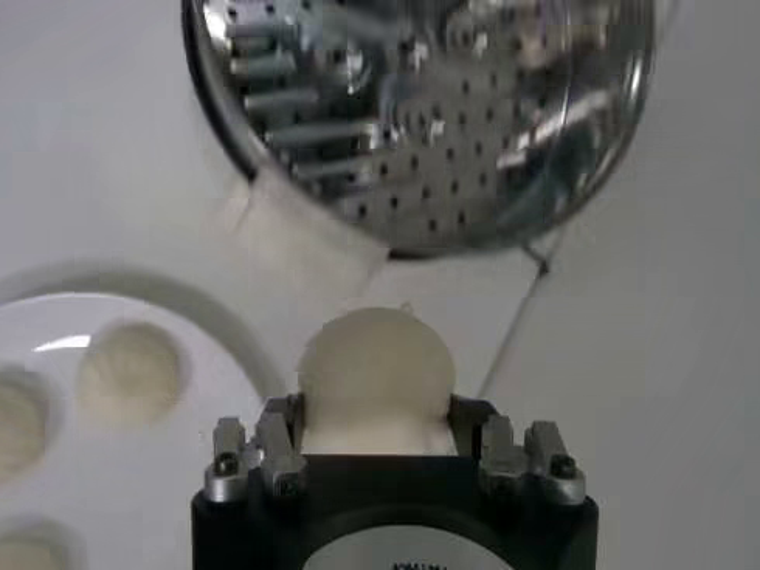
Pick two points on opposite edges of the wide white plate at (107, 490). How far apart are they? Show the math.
Physical size: about 20.3 cm
Opposite edges: (55, 295), (55, 535)
Size in the image = 535 - 295 = 240 px
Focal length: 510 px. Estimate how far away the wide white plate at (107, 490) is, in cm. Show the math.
Distance = focal length * physical size / size in the image = 510 * 20.3 / 240 = 43.1 cm
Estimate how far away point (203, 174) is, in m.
0.453
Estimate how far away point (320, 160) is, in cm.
33.8
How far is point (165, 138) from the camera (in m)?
0.442
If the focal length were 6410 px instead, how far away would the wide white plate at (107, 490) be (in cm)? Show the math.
Distance = focal length * physical size / size in the image = 6410 * 20.3 / 240 = 542.2 cm
